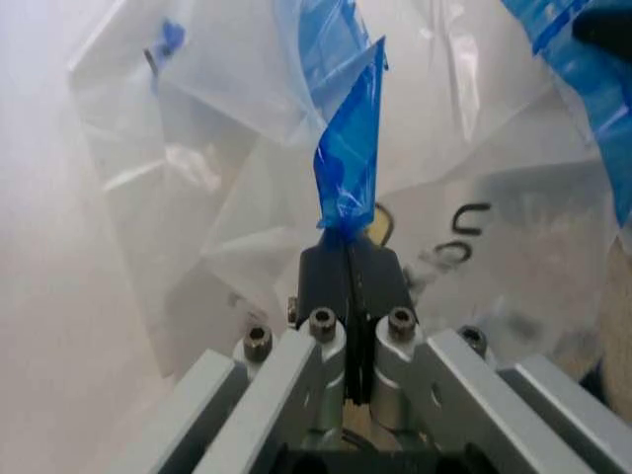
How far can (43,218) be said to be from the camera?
324 millimetres

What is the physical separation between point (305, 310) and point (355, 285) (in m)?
0.018

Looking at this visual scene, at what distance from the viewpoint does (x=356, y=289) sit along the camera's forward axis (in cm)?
10.2

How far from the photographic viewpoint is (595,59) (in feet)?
0.545

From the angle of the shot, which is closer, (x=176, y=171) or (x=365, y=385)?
(x=365, y=385)

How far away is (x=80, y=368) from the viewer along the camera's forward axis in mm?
404

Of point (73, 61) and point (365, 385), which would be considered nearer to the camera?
point (365, 385)

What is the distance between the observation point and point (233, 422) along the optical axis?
0.203ft

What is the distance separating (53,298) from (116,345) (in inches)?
3.38

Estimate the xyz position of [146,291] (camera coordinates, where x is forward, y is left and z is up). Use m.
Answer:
(0.370, 0.193, -0.046)

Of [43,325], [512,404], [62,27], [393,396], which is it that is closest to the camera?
[512,404]

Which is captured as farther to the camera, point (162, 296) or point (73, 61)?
point (162, 296)

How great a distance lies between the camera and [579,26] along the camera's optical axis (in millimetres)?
165

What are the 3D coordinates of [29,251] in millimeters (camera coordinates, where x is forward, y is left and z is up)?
(329, 294, -9)

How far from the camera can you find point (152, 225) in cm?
35.0

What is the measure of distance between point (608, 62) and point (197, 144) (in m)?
0.329

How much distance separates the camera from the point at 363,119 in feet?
0.420

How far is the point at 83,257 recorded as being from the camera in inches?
14.03

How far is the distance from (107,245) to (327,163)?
0.338 metres

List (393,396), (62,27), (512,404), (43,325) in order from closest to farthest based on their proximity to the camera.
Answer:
(512,404) < (393,396) < (62,27) < (43,325)

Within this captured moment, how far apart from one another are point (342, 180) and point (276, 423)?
81 mm

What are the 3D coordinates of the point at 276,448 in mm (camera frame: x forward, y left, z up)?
(63, 7, -31)

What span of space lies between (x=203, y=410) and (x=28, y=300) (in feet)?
1.313
